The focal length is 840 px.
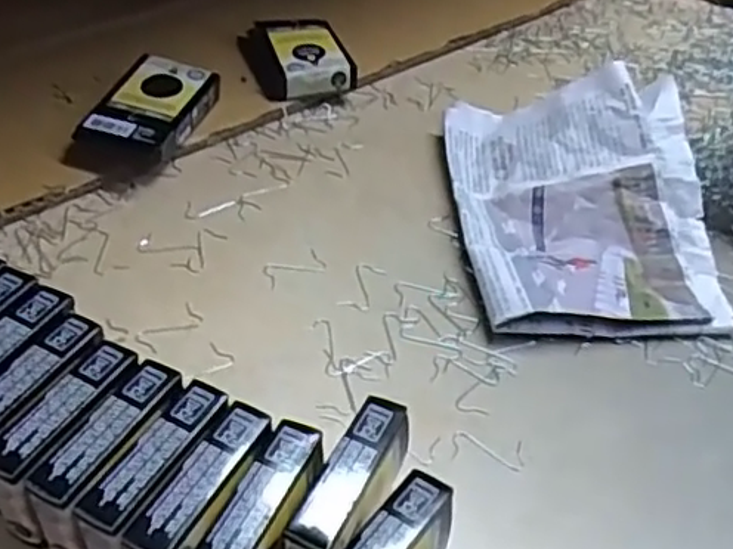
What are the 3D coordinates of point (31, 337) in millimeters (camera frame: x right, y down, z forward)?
(-143, 27, 359)

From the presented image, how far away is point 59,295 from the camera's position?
0.376 metres

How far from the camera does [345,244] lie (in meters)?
0.497

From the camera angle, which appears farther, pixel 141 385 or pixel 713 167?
pixel 713 167

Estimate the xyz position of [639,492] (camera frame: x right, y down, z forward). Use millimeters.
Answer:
(127, 102, 394)

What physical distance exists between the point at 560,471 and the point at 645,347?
0.335 feet

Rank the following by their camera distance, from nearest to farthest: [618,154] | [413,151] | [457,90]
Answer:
[618,154] < [413,151] < [457,90]

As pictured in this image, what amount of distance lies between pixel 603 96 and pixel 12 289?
364 mm

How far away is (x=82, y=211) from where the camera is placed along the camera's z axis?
19.54 inches

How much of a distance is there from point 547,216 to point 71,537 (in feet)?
1.063

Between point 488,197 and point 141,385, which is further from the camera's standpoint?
point 488,197

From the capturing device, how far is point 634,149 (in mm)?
514

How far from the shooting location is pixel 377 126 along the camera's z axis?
22.97 inches

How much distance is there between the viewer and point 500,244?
0.485 meters

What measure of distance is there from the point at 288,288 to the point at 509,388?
132mm

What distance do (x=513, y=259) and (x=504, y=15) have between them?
30.7cm

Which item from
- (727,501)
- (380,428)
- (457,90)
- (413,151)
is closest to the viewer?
(380,428)

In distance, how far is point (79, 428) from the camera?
0.331 m

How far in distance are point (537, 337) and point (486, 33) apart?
0.323 metres

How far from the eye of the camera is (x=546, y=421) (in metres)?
0.419

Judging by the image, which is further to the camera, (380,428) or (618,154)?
(618,154)

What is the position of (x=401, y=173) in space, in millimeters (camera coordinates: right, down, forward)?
(23, -66, 549)

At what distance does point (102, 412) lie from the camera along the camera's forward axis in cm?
33.6
